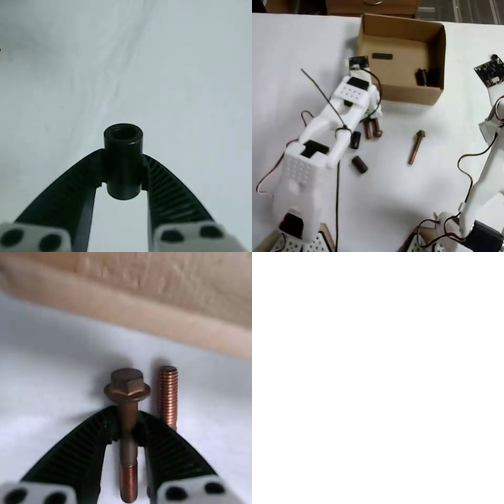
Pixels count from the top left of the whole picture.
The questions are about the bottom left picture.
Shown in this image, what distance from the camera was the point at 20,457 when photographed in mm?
115

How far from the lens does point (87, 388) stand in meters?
0.10

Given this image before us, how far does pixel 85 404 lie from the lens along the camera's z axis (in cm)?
10.7

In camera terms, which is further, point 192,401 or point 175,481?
point 192,401

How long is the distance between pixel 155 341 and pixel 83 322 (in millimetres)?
30

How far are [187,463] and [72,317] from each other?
7.1 centimetres

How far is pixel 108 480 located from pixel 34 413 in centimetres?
5.0

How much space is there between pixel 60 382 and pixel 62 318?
0.03 m

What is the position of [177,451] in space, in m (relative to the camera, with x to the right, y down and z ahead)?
(0.020, 0.029, 0.093)

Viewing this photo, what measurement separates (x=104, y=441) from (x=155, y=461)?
0.03 meters

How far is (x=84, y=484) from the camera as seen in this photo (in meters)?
0.08

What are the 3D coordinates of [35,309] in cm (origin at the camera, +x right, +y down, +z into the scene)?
(-3.5, -2.7, 9.4)

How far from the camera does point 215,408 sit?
108 mm

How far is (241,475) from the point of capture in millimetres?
120

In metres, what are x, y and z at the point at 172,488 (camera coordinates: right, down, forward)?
(0.015, 0.036, 0.076)

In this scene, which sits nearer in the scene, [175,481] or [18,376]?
[175,481]

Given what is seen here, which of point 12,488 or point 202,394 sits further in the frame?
point 202,394

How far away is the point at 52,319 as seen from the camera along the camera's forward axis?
9.5cm

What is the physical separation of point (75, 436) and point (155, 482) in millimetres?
40

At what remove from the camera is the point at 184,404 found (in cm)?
10.7

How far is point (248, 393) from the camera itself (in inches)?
4.16
